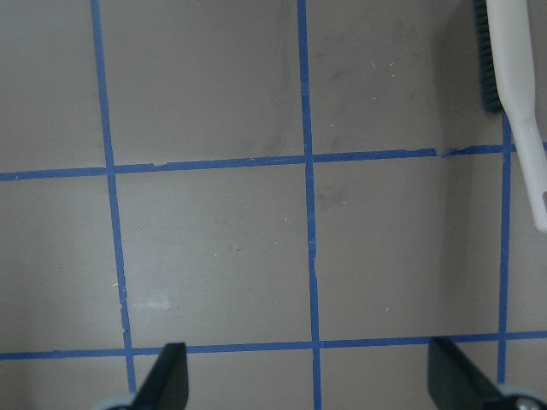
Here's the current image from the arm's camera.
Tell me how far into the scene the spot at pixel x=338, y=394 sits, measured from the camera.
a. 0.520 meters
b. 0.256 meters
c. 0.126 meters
a
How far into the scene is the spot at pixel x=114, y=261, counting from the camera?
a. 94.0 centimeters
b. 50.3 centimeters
b
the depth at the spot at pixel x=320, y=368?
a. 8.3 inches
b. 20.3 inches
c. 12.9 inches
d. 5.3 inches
b
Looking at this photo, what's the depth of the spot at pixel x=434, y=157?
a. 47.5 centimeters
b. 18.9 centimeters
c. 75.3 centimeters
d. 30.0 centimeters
a
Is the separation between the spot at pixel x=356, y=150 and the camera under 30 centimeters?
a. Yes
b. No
b
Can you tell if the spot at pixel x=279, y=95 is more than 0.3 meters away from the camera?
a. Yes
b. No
a
